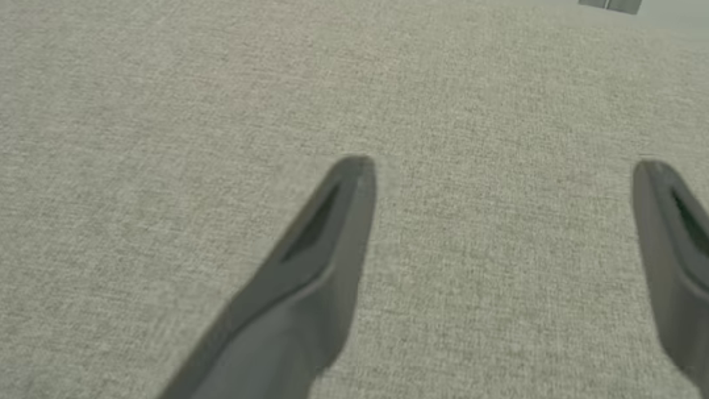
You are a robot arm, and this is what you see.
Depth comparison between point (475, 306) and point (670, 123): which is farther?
point (670, 123)
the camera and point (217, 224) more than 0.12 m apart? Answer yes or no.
yes
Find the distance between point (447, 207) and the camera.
0.241 m
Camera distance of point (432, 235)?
0.231 m
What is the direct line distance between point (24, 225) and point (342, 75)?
0.141 m
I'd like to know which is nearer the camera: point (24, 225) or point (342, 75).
point (24, 225)
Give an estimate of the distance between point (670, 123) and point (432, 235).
0.146 m
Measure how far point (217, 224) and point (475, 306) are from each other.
0.093 m
